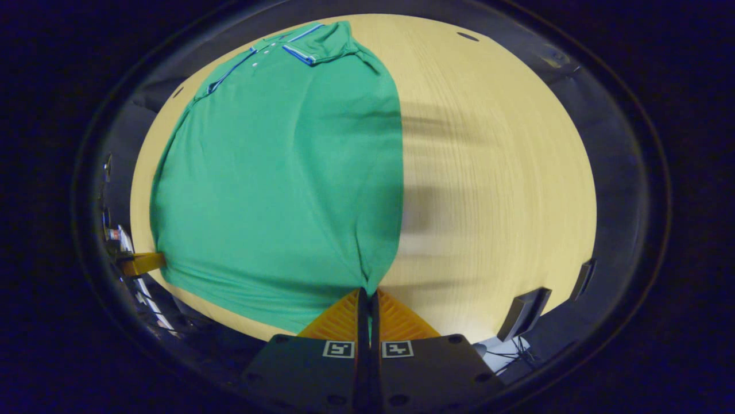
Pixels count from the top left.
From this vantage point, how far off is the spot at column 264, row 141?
Roughly 5.4 in
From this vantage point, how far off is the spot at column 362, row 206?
Roughly 5.3 in
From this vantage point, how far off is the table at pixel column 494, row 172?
Roughly 5.2 in
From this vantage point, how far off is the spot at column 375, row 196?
Roughly 5.3 in
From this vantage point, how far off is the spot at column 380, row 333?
Roughly 3.1 in
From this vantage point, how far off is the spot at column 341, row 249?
Roughly 5.3 in
